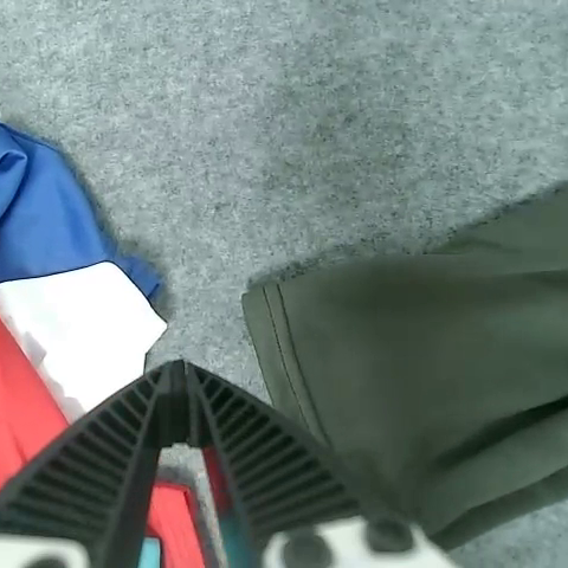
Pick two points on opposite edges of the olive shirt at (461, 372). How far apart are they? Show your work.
Actual span ≈ 13.4 cm
Endpoints: (423, 254), (510, 520)
Span in the image = √((510 - 423)² + (520 - 254)²) = 280 px
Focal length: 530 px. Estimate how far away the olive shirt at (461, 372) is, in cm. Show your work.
Depth = focal length · actual span / span in the image = 530 · 13.4 / 280 = 25.4 cm
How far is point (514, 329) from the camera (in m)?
0.26
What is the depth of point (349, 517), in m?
0.08
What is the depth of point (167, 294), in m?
0.28
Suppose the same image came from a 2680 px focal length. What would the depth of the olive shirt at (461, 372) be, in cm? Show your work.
Depth = focal length · actual span / span in the image = 2680 · 13.4 / 280 = 128.3 cm
